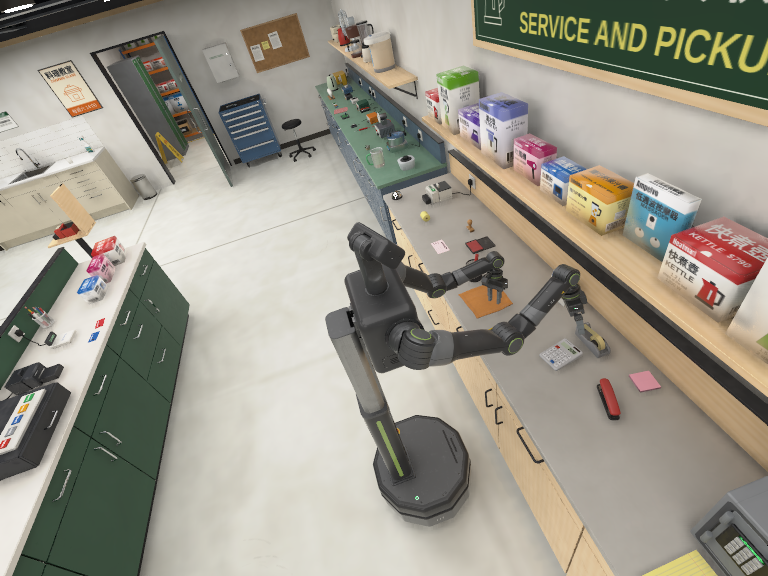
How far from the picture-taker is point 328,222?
4665 millimetres

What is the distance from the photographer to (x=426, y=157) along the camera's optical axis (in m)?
3.349

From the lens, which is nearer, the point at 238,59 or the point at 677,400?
the point at 677,400

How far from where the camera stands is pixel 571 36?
1.386 metres

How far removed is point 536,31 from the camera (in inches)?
61.33

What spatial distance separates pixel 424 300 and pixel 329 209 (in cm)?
248.3

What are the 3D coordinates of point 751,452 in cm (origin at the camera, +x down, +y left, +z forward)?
(51.8, -115.7, 120.6)

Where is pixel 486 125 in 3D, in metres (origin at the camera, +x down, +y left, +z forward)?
(-0.790, -0.498, 1.862)

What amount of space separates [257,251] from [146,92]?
519.3 cm

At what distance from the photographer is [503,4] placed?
1707 mm

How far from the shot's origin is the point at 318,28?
6.055 meters

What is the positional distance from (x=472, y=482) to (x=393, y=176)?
2.331 meters

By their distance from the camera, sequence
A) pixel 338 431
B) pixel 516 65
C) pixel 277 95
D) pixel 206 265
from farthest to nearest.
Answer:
pixel 277 95
pixel 206 265
pixel 338 431
pixel 516 65

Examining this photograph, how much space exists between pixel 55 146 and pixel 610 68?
781.7 centimetres

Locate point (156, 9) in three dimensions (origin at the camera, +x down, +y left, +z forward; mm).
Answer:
(-3947, 3224, 5426)

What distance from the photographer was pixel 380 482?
201.1cm

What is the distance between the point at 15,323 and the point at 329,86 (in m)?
4.829

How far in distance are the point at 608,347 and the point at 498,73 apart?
1.454 meters

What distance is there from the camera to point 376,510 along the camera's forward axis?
215.9 centimetres

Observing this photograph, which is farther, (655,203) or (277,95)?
(277,95)

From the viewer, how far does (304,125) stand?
22.519 feet

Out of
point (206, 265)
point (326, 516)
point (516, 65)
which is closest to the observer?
point (516, 65)
